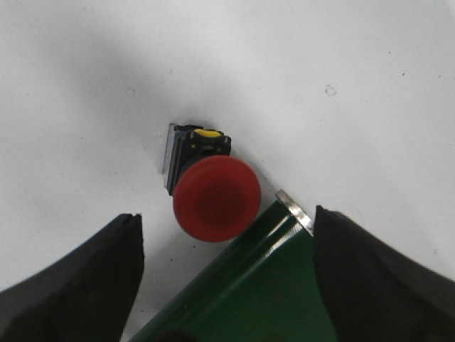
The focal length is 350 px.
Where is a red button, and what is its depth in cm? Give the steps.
Location: (217, 194)
Edge pixels: (173, 198), (260, 198)
Apparent span = 260 - 173 = 87 px
Real span ≈ 3.8 cm
Distance = focal length * real span / apparent span = 350 * 3.8 / 87 = 15.3 cm
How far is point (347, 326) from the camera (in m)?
0.097
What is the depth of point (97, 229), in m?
0.214
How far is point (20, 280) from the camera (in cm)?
20.9
